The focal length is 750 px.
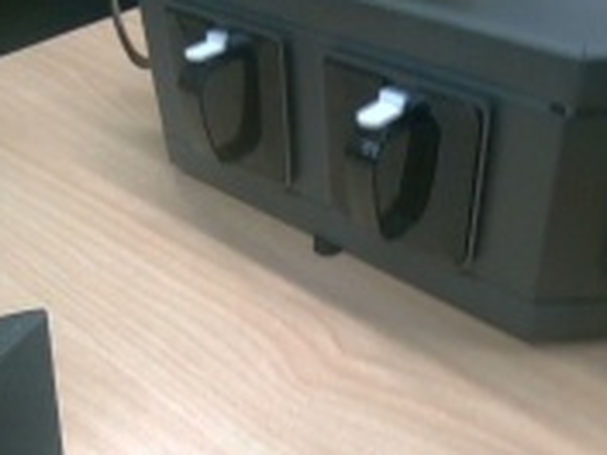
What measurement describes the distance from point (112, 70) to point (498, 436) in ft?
1.552

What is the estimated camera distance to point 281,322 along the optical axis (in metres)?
0.362

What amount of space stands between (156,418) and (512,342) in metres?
0.161

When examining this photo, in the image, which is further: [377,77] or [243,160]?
[243,160]

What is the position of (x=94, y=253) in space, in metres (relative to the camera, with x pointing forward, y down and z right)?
(0.424, 0.015, -0.116)

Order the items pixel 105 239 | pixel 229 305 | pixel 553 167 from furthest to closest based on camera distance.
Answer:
pixel 105 239 → pixel 229 305 → pixel 553 167

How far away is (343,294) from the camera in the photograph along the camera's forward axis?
37.7 centimetres

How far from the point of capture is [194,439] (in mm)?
306

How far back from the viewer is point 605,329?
32.8cm

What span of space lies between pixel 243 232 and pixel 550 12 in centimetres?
19.6

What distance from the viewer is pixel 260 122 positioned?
390mm

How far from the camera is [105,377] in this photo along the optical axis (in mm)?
340

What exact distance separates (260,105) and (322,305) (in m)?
0.105

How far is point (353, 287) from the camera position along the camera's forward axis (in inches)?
14.94

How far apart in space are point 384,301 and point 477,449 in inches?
3.90

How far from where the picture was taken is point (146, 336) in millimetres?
362

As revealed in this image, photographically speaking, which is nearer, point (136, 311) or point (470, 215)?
point (470, 215)

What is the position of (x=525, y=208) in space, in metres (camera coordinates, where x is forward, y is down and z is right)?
(0.292, -0.007, 0.087)

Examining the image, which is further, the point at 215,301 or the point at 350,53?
the point at 215,301

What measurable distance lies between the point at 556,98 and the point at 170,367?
20.1 cm

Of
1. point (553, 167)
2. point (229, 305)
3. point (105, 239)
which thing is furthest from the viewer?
point (105, 239)

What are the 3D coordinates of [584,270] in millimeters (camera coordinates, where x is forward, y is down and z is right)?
(304, 18, 115)

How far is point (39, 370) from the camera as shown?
89 millimetres
